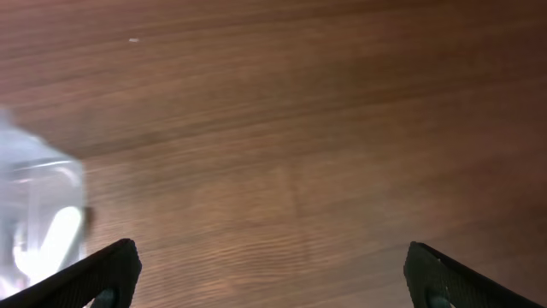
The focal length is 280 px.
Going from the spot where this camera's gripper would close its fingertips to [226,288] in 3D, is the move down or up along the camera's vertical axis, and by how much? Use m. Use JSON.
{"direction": "down", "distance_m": 0.082}

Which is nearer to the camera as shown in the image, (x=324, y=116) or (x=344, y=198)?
(x=344, y=198)

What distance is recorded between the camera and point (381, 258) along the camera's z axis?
0.250m

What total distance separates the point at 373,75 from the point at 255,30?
14.5cm

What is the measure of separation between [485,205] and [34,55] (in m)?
0.495

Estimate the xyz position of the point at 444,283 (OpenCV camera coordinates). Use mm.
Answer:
(47, 35, 74)

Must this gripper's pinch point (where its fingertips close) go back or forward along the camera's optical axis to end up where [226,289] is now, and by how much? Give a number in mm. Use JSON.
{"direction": "forward", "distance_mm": 144}

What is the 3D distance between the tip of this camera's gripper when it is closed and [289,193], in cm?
17.1

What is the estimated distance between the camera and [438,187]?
10.65 inches

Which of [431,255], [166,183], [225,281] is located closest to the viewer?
[431,255]

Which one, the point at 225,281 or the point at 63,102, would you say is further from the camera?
the point at 63,102

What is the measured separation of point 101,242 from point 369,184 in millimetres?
254

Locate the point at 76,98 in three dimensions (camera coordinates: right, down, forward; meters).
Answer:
(-0.203, -0.057, 0.287)

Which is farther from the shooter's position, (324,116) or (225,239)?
(324,116)

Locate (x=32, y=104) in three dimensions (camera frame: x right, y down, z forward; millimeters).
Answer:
(-247, -50, 284)

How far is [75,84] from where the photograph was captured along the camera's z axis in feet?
0.958

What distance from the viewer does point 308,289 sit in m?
0.240

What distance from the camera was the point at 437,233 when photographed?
25.8 cm

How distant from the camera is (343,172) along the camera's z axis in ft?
0.894

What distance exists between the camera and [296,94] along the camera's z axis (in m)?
0.296

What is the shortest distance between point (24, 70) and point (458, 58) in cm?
48.3

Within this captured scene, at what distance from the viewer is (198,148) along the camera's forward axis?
27.5 cm

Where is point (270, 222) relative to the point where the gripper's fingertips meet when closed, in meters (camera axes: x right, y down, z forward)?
(0.000, 0.030, 0.161)

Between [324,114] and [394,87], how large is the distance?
0.283ft

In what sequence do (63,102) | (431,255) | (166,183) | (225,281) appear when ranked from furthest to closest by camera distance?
1. (63,102)
2. (166,183)
3. (225,281)
4. (431,255)

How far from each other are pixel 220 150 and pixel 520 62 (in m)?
0.357

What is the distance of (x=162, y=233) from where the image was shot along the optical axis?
25.0 cm
